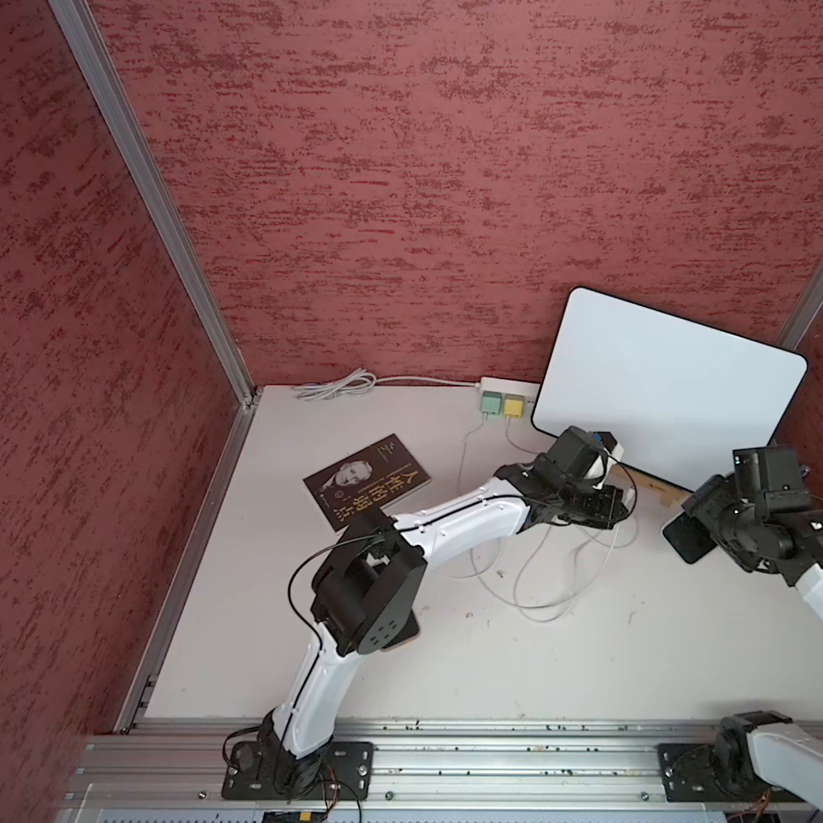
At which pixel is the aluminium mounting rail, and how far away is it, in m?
(220, 764), 0.741 m
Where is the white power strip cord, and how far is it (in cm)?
(356, 383), 121.7 cm
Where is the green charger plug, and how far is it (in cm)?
(491, 401), 118.2 cm
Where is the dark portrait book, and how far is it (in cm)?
(387, 461), 108.9 cm
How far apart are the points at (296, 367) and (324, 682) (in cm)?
81.1
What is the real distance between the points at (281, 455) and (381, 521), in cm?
64.5
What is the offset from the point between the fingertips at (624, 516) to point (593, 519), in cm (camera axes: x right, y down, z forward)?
-6.7, -0.6, -8.0
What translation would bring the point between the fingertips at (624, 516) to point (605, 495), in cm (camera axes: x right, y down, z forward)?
-5.1, -4.2, -8.1
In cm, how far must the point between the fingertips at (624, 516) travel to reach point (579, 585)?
15.3
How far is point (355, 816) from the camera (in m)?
0.71
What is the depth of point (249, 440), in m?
1.14
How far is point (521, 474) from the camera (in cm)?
69.7
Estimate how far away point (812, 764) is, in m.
0.55
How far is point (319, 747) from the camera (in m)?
0.64
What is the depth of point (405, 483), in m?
1.05
